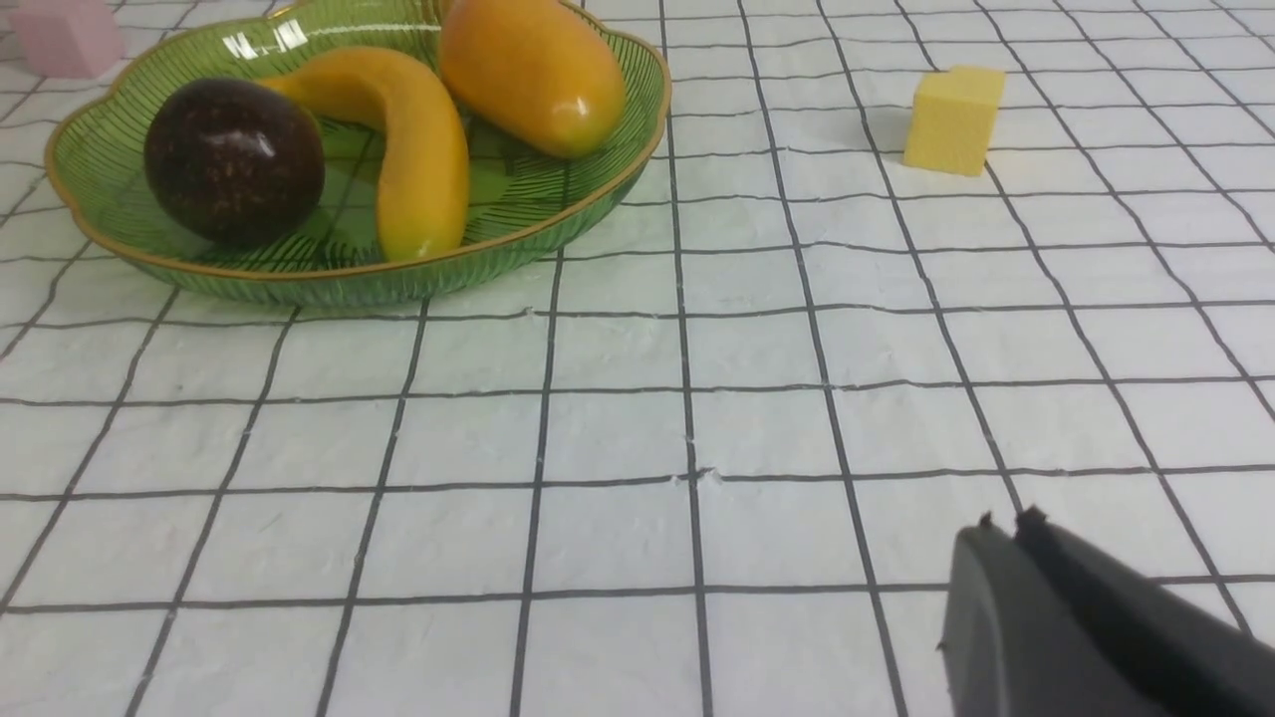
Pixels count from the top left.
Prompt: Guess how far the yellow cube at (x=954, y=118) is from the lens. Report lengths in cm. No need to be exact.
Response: Maybe 39 cm.

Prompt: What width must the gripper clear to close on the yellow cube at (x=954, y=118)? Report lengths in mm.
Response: That'd be about 35 mm.

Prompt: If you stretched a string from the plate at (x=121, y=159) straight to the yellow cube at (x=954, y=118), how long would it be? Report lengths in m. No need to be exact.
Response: Estimated: 0.36 m.

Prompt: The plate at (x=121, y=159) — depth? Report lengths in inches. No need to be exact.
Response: Maybe 15 in.

